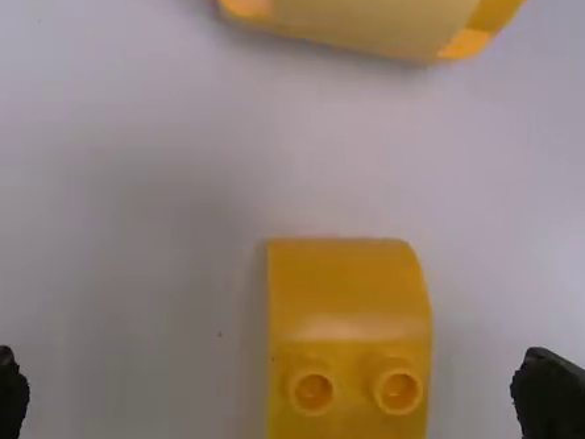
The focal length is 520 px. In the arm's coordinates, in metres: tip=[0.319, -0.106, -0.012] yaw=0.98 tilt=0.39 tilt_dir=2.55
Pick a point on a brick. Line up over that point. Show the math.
Brick: pixel (349, 324)
Spot straight below the gripper: (266, 377)
Offset right in the picture: about 0.016 m
Offset up in the picture: about 0.009 m
Picture right, in the arm's axes = (cos(yaw), sin(yaw)) = (cos(0.98), sin(0.98)) = (0.557, 0.830)
Picture up, in the arm's axes = (-sin(yaw), cos(yaw)) = (-0.830, 0.557)
Move = offset right * picture right + offset up * picture up = 0.016 * (0.557, 0.830) + 0.009 * (-0.830, 0.557) = (0.001, 0.018) m
New position = tip + move = (0.319, -0.106) + (0.001, 0.018) = (0.320, -0.088) m
Distance to move = sqrt(0.001^2 + 0.018^2) = 0.018 m
Already lined up (within 0.02 m)? 0.018 < 0.02, so yes
